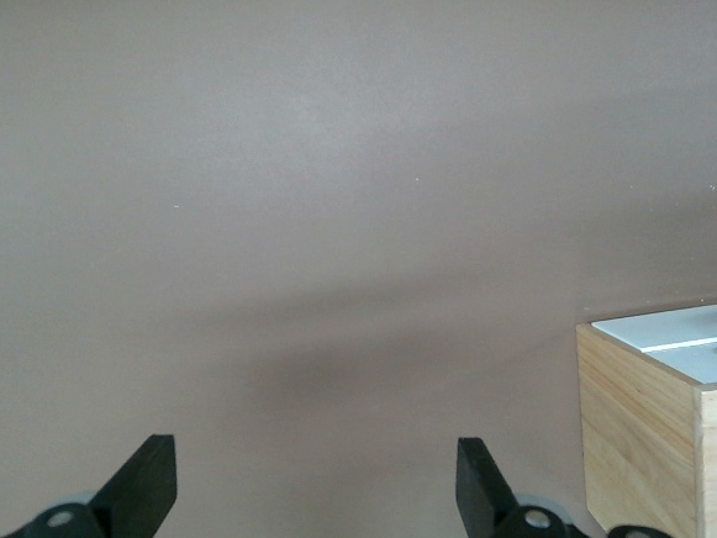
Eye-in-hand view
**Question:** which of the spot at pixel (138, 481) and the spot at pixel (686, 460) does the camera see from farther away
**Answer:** Seen from the camera, of the spot at pixel (138, 481) and the spot at pixel (686, 460) the further one is the spot at pixel (686, 460).

